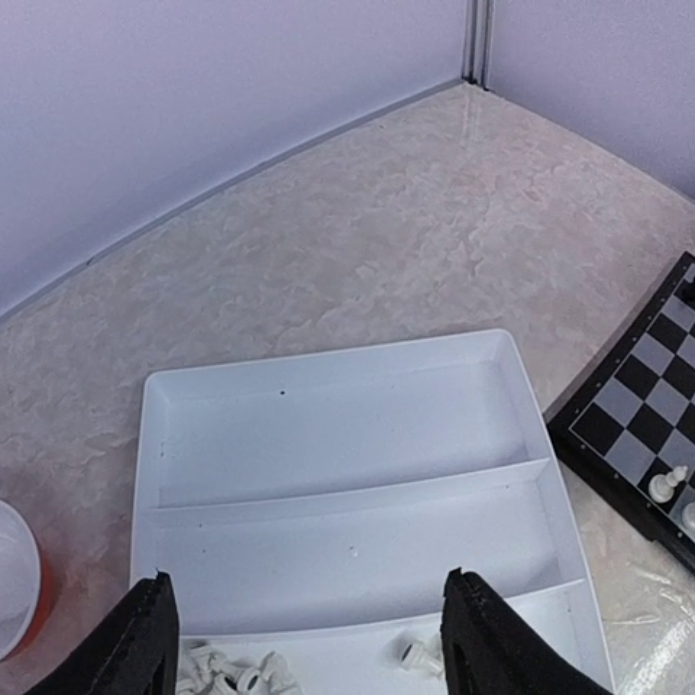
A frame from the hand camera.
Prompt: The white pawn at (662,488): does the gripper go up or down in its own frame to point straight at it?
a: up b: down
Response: b: down

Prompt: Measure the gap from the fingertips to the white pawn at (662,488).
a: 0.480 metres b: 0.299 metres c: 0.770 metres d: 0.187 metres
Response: b: 0.299 metres

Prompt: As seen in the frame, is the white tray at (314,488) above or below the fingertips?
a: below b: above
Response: b: above

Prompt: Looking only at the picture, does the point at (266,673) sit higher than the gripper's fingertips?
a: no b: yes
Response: a: no

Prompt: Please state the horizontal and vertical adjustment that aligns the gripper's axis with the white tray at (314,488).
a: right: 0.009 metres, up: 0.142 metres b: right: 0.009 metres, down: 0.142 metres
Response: b: right: 0.009 metres, down: 0.142 metres

